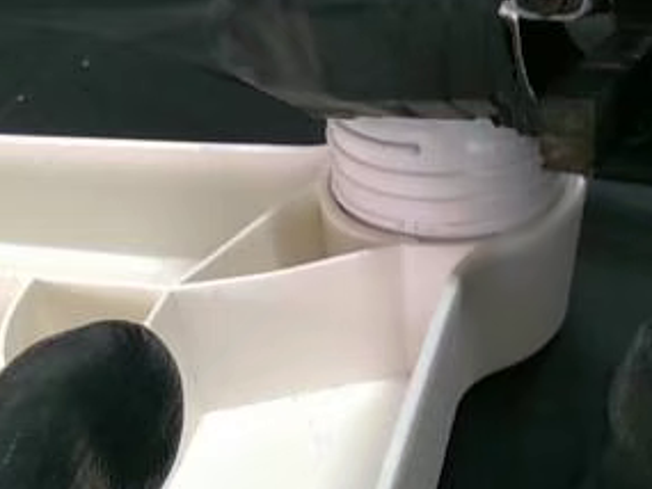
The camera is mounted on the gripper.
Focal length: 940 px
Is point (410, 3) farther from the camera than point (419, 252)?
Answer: no
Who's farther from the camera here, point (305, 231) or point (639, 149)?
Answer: point (305, 231)
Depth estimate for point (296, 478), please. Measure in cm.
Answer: about 18.8 cm
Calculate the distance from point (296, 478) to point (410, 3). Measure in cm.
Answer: about 9.5 cm
